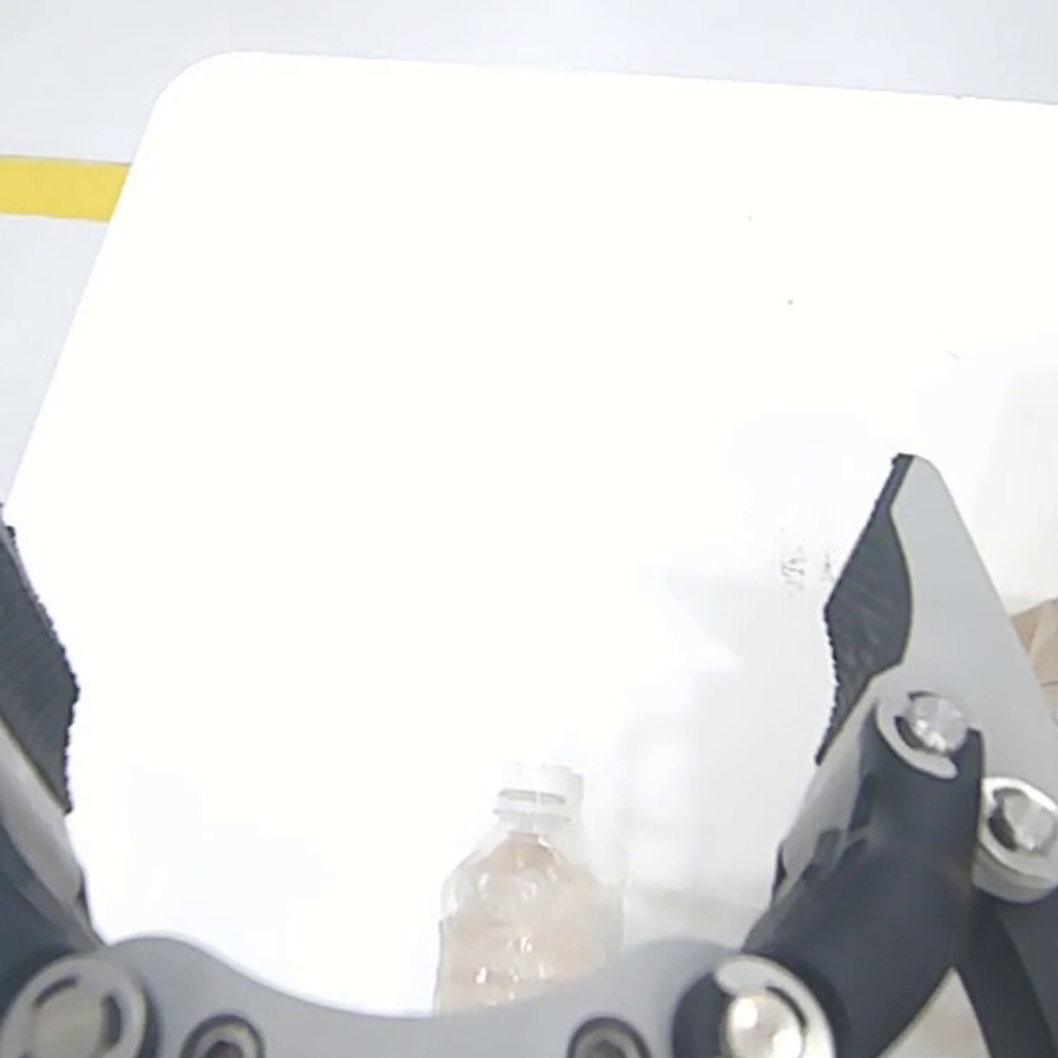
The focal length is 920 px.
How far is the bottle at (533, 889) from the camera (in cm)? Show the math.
Real size ≈ 6.8 cm
Edges: (445, 889), (607, 889)
Size in the image = 607 - 445 = 162 px
Depth = focal length * real size / size in the image = 920 * 6.8 / 162 = 38.6 cm
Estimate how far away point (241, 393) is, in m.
0.49
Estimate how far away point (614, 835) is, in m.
0.39
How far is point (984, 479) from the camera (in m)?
0.42
